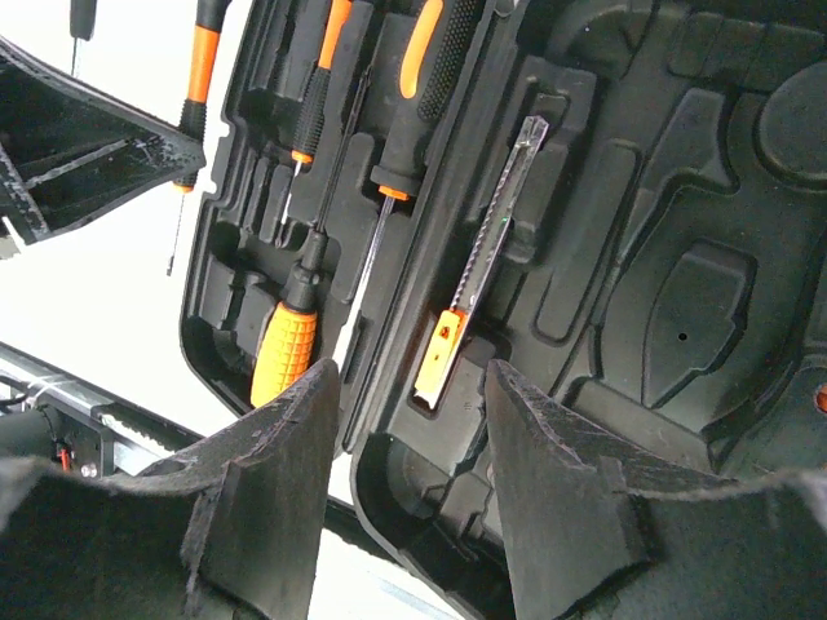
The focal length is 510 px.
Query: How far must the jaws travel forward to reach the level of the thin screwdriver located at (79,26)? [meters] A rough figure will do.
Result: 0.35
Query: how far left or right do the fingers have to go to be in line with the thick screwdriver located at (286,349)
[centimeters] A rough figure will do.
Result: left: 7
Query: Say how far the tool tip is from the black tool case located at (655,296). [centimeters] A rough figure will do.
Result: 9
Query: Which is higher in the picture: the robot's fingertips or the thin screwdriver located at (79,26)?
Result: the thin screwdriver located at (79,26)
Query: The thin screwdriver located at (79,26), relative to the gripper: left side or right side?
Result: left
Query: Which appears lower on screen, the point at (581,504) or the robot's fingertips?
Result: the point at (581,504)
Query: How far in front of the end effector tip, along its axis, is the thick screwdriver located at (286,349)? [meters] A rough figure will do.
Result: 0.07
